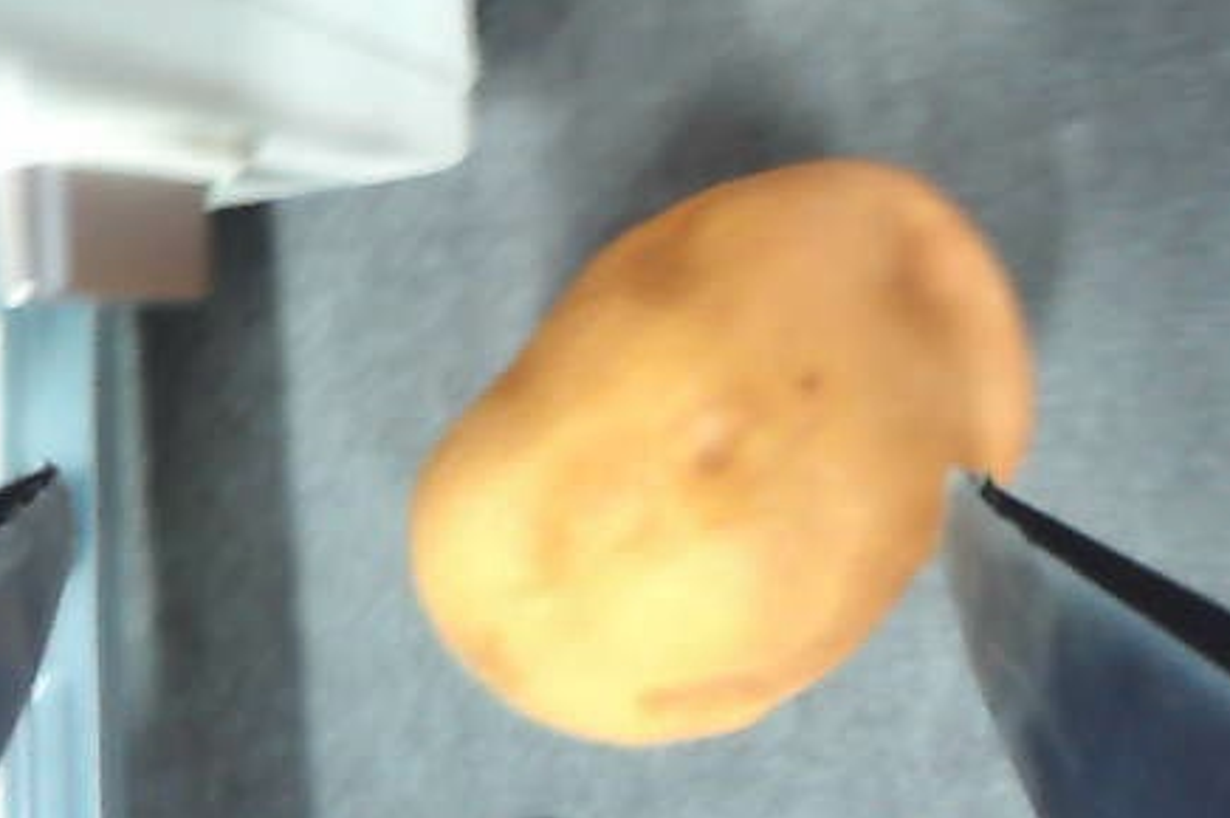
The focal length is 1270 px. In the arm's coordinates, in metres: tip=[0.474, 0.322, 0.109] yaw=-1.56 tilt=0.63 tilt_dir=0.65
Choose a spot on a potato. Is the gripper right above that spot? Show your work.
Potato: at (720, 444)
Going straight down, the gripper lands at: (618, 486)
Gap right in the image ≈ 0.013 m
Gap up in the image ≈ 0.005 m
Image right, in the arm's axes = (cos(yaw), sin(yaw)) = (cos(-1.56), sin(-1.56)) = (0.011, -1.000)
Image up, in the arm's axes = (-sin(yaw), cos(yaw)) = (1.000, 0.011)
Move = gap right × image right + gap up × image up = 0.013 × (0.011, -1.000) + 0.005 × (1.000, 0.011) = (0.005, -0.013) m
New position = tip + move = (0.474, 0.322) + (0.005, -0.013) = (0.479, 0.309) m
Length of the move = √(0.005² + (-0.013)²) = 0.014 m
Lined up (within 0.02 m)? 0.014 < 0.02, so yes
